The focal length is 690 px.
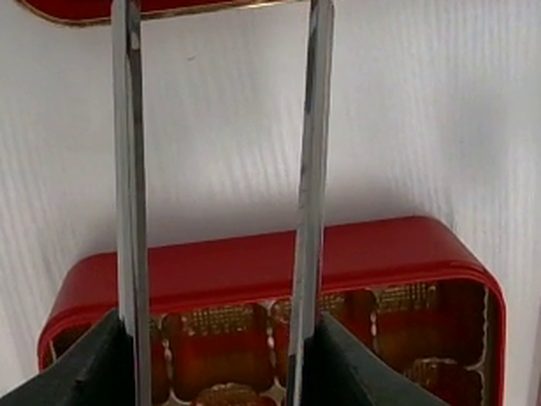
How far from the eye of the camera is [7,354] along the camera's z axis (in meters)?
0.318

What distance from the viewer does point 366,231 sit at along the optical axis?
0.301m

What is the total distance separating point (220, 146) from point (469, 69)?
109 millimetres

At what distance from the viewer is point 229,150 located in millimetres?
297

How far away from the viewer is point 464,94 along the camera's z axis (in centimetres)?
29.8

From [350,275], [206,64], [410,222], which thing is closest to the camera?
[350,275]

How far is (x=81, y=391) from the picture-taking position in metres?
0.094

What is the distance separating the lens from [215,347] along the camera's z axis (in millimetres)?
280

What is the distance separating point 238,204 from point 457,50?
11.2 centimetres

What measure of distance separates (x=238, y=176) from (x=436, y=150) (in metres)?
0.087

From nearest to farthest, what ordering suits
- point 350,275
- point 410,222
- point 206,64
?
point 350,275 → point 206,64 → point 410,222

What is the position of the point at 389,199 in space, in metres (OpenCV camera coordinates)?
(0.052, -0.001, 0.311)

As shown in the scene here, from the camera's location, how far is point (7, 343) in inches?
12.46

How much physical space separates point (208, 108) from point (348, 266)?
0.289 ft

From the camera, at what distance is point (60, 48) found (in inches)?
10.90

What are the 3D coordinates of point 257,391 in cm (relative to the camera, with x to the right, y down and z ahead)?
(-0.6, 7.8, 28.2)

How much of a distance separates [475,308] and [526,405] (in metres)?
0.110

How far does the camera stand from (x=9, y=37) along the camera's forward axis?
27.3 centimetres

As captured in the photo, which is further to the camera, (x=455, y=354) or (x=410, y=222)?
(x=410, y=222)

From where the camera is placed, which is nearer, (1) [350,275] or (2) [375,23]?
(1) [350,275]

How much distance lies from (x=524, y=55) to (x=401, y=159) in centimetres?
6.5

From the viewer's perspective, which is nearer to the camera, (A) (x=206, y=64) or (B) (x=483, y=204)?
(A) (x=206, y=64)

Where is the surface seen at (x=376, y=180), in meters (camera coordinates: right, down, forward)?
(0.046, -0.010, 0.307)
